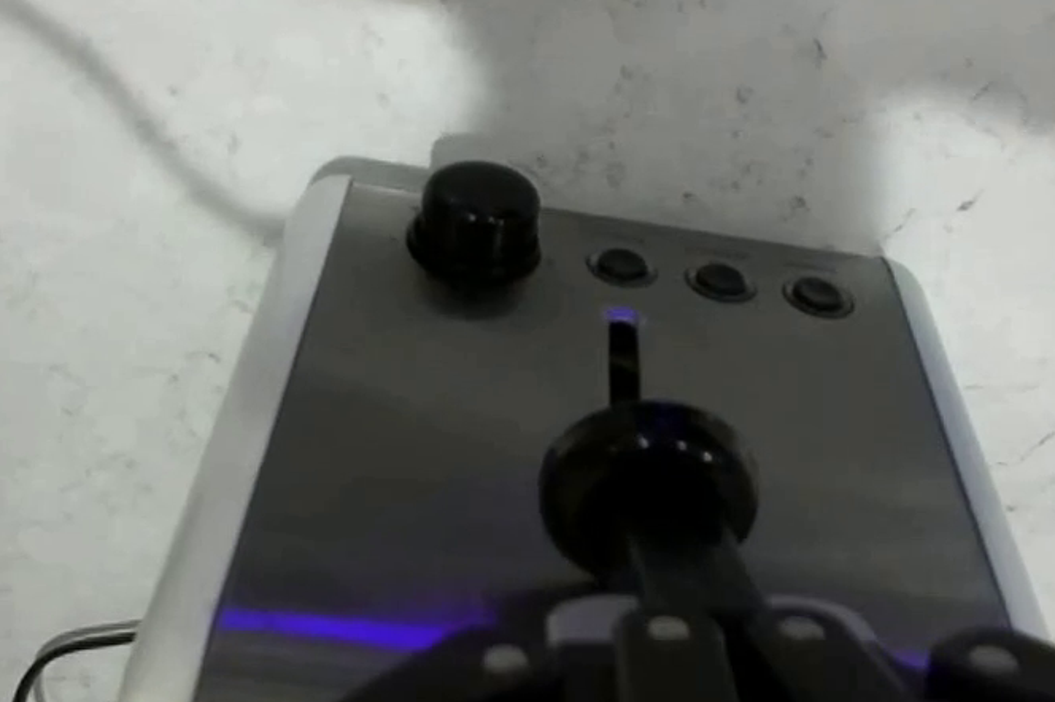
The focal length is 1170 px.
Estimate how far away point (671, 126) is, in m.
0.288
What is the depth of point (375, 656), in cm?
17.7
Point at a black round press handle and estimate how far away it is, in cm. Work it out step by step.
Position in the image: (474, 237)
Edge pixels: (473, 162), (473, 293)
Apparent size = 293 - 162 = 131 px
True size ≈ 2.8 cm
Depth = focal length * true size / apparent size = 1170 * 2.8 / 131 = 25.0 cm
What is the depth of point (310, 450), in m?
0.206
